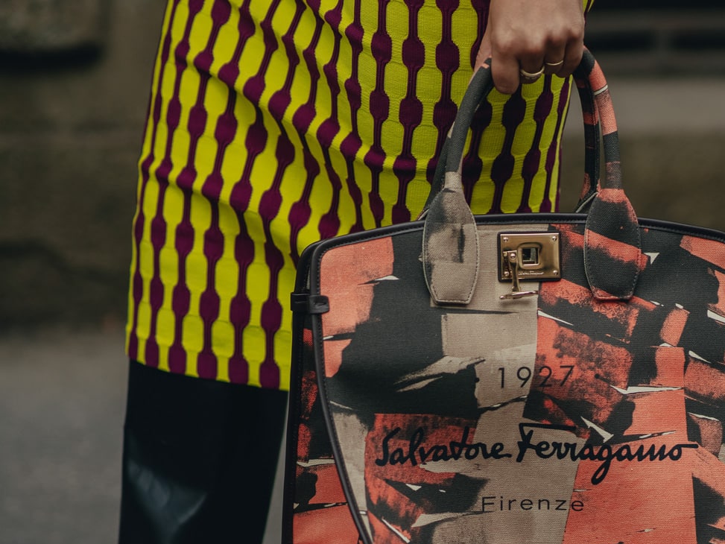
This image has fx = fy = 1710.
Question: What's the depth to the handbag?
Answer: ~1.30 m

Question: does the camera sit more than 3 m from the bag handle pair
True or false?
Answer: false

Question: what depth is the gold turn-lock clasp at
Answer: ~1.29 m

